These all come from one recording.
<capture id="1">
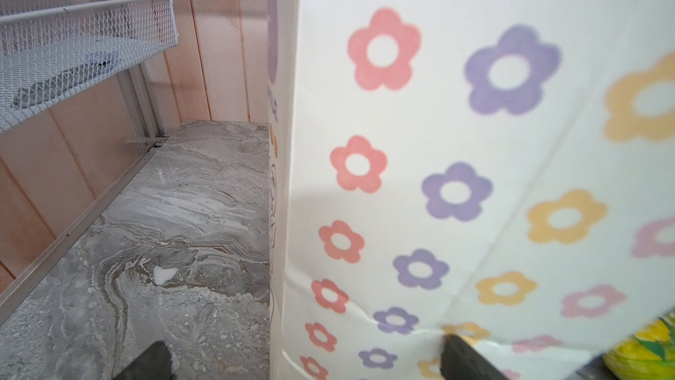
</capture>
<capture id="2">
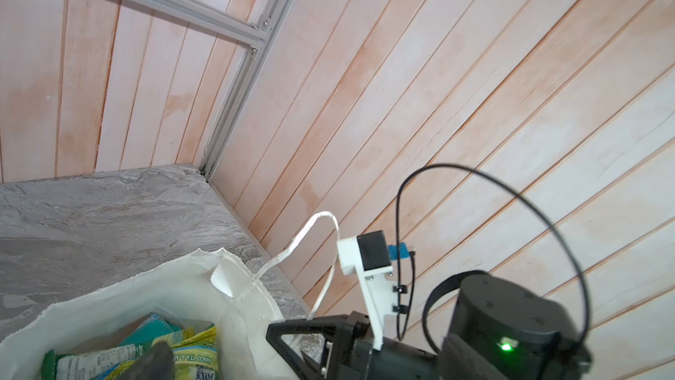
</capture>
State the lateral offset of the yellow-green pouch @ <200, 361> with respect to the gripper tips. Should be 12 cm to the left.
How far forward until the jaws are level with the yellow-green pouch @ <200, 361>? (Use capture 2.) Roughly 13 cm ahead of the tips.
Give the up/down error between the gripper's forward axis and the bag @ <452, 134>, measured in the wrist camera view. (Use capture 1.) Roughly 7 cm up.
